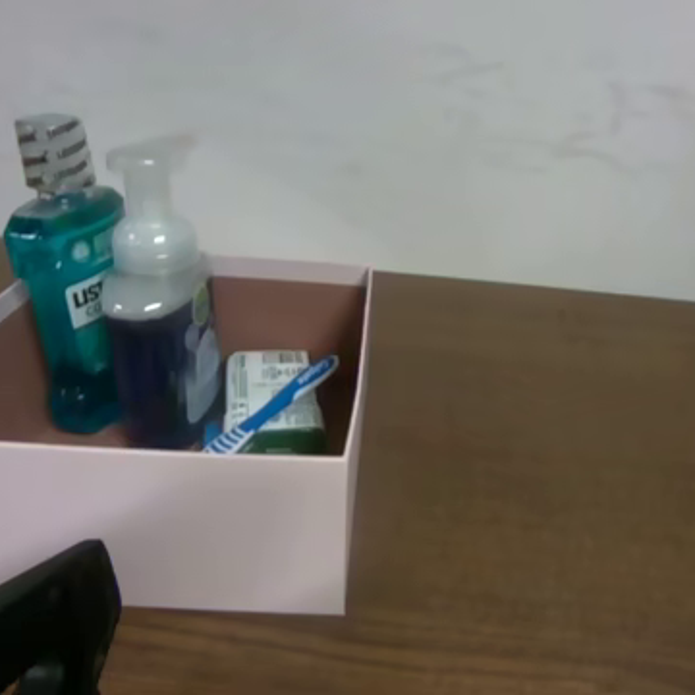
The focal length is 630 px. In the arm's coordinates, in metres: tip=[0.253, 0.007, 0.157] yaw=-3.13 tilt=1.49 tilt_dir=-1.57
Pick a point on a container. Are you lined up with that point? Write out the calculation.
Container: at (114, 512)
Where the gripper would land if lowered vertically: below the picture
Error right in the picture ≈ -0.111 m
Error up in the picture ≈ 0.116 m
Picture right, in the arm's axes = (cos(yaw), sin(yaw)) = (cos(-3.13), sin(-3.13)) = (-1.000, -0.012)
Picture up, in the arm's axes = (-sin(yaw), cos(yaw)) = (0.012, -1.000)
Move = error right · picture right + error up · picture up = -0.111 · (-1.000, -0.012) + 0.116 · (0.012, -1.000) = (0.112, -0.115) m
New position = tip + move = (0.253, 0.007) + (0.112, -0.115) = (0.365, -0.108) m
Length of the move = √(0.112² + (-0.115)²) = 0.161 m
Lined up (within 0.02 m)? 0.161 ≥ 0.02, so no
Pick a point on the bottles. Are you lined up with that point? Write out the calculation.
Bottles: at (66, 292)
Where the gripper would land if lowered vertically: below the picture
Error right in the picture ≈ -0.180 m
Error up in the picture ≈ 0.235 m
Picture right, in the arm's axes = (cos(yaw), sin(yaw)) = (cos(-3.13), sin(-3.13)) = (-1.000, -0.012)
Picture up, in the arm's axes = (-sin(yaw), cos(yaw)) = (0.012, -1.000)
Move = error right · picture right + error up · picture up = -0.180 · (-1.000, -0.012) + 0.235 · (0.012, -1.000) = (0.183, -0.233) m
New position = tip + move = (0.253, 0.007) + (0.183, -0.233) = (0.436, -0.226) m
Length of the move = √(0.183² + (-0.233)²) = 0.296 m
Lined up (within 0.02 m)? 0.296 ≥ 0.02, so no
